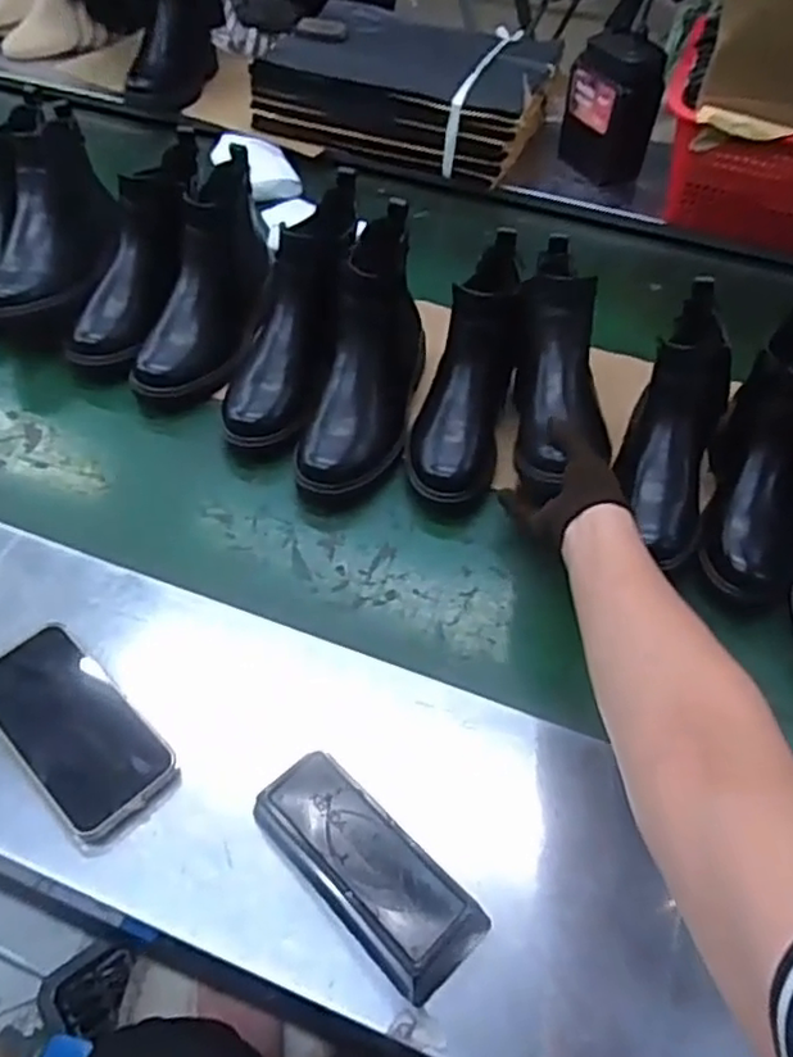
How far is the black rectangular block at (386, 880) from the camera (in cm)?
49.5
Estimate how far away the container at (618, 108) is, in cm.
102.2
